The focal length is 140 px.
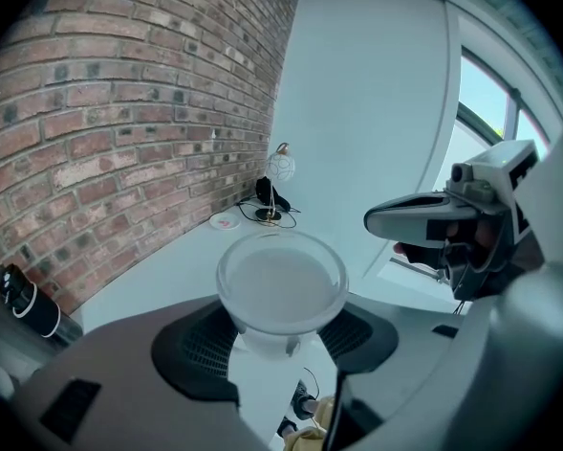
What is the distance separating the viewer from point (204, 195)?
0.58 meters

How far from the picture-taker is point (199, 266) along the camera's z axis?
441 mm

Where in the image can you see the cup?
[283, 284]

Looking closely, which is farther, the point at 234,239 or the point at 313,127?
the point at 313,127

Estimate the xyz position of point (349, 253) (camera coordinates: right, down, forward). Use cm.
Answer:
(52.8, 21.6, 105.8)

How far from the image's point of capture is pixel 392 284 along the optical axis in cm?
103.8

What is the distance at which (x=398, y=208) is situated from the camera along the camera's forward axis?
0.11 meters

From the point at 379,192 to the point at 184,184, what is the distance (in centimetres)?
104.2

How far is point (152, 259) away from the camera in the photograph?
40.3cm

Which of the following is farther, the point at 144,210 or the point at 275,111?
the point at 275,111

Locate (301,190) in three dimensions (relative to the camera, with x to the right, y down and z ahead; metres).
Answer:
(0.140, -0.246, 0.982)

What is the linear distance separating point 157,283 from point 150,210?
0.778 feet

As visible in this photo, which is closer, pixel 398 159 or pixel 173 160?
pixel 173 160

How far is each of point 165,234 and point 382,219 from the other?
630 millimetres

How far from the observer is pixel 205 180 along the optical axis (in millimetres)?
562

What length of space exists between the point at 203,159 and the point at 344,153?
773 millimetres

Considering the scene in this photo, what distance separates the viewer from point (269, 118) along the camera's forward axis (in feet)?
2.60

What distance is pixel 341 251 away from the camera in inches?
42.16
